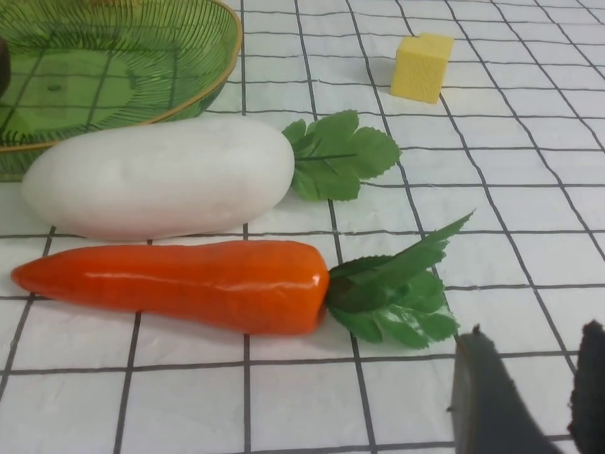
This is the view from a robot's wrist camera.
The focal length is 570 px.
When you look at this picture and think about how far things are from the camera, which would you say is nearer, the point at column 489, row 154 or the point at column 12, row 396? the point at column 12, row 396
Quick one: depth of the point at column 326, row 254? about 303 millimetres
From where this photo was taken, how far away is the point at column 36, row 282? about 259 millimetres
whats closer to the camera the point at column 546, row 118 or the point at column 279, row 298 the point at column 279, row 298
Looking at this photo, what's the depth of the point at column 33, row 305? about 271 millimetres
The point at column 33, row 305 from the point at column 279, row 298, distance? about 121 millimetres
Compute the norm of the vector from the point at column 326, row 254 to the point at column 36, row 282. about 139 millimetres
Could you work out the distance between the point at column 12, row 396 and the point at column 489, row 154? about 304 millimetres
